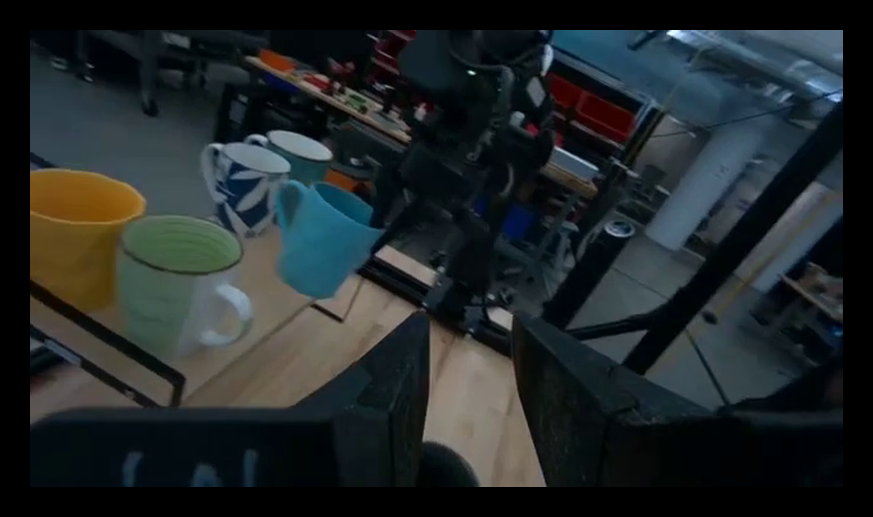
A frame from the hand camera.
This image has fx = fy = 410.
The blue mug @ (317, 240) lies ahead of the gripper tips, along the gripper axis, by 28 cm.
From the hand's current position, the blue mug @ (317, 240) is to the left.
